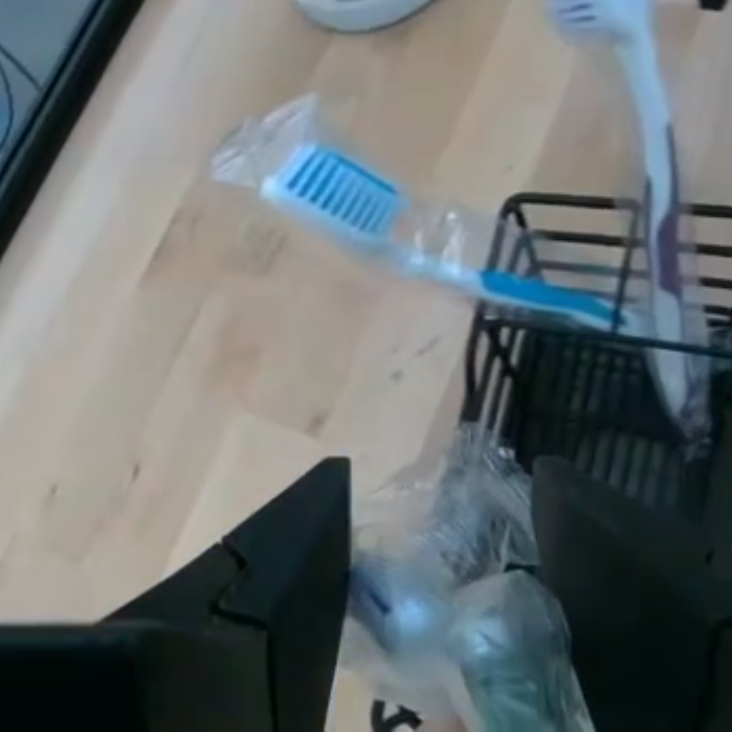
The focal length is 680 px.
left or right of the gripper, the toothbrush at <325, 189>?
left
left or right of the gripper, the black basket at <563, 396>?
right
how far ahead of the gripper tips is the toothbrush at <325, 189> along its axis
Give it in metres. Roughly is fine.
0.05
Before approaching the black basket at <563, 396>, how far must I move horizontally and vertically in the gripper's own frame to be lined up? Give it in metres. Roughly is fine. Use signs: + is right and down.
0.07, 0.05
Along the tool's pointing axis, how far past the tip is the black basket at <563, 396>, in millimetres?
156
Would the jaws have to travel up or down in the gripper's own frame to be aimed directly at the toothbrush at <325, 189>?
up
